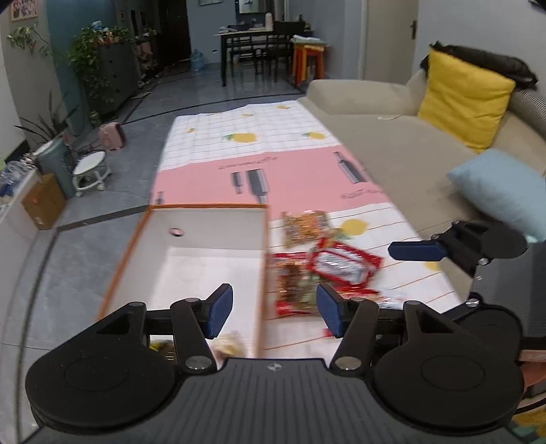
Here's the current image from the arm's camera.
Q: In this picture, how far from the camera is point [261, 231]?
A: 0.433 m
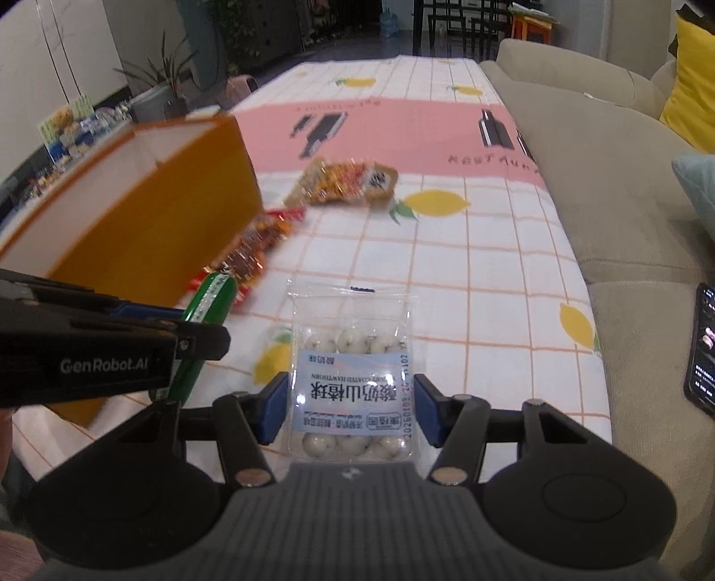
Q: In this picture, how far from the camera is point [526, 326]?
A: 0.221 m
